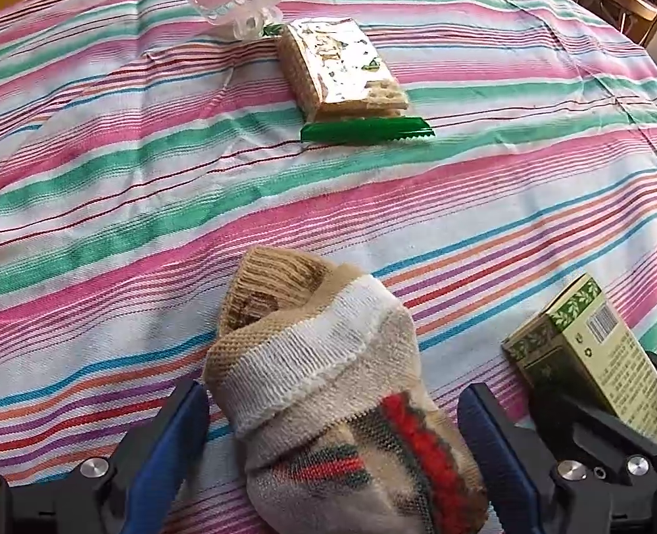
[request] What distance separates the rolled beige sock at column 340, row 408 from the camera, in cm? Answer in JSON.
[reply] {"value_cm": 8.5}
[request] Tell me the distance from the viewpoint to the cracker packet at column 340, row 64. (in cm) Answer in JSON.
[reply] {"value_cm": 18.4}
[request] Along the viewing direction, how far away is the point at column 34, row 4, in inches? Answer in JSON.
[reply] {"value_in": 9.0}
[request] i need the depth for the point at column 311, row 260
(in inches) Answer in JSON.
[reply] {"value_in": 4.8}
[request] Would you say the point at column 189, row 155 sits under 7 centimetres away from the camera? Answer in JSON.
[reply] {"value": false}
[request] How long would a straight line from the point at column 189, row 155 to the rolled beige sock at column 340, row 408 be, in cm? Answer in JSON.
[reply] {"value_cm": 12.9}
